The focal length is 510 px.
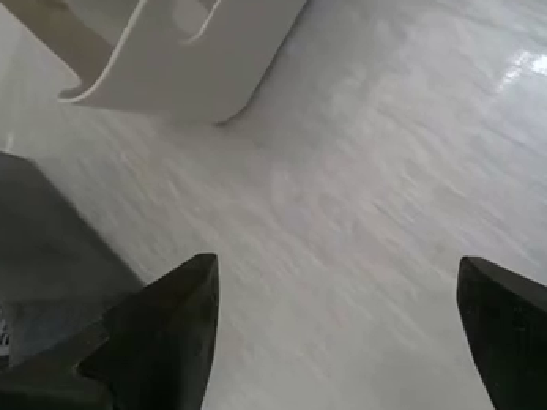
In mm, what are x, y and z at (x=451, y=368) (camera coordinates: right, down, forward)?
(64, 58, 182)

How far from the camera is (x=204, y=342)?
0.310 feet

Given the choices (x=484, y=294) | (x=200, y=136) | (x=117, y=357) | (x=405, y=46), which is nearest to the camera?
(x=117, y=357)

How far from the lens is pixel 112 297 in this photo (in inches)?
9.45

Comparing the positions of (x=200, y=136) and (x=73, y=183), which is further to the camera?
(x=73, y=183)

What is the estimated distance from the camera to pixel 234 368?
0.775 feet

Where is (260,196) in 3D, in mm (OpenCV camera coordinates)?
(-5, -4, 233)

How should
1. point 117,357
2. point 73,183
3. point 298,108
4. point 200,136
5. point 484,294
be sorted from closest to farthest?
point 117,357
point 484,294
point 298,108
point 200,136
point 73,183

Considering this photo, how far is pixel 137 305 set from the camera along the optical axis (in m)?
0.081

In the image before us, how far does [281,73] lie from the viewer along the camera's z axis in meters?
0.231

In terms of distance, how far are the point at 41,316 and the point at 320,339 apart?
110mm

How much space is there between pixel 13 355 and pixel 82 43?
16.2 cm

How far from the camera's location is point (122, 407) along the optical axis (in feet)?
0.203

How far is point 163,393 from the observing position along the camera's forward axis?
0.075 m

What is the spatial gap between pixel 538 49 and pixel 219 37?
0.115 metres

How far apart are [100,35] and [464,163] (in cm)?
22.4

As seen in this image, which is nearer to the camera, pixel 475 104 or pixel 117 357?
pixel 117 357

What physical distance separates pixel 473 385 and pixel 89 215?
22.3cm

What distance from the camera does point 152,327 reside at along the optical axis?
0.240 ft

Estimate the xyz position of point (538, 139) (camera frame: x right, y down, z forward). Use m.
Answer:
(0.090, -0.022, 0.170)

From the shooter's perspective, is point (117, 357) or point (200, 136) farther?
point (200, 136)

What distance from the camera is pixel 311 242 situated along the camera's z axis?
0.217m

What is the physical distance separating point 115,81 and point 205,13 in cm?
4.5
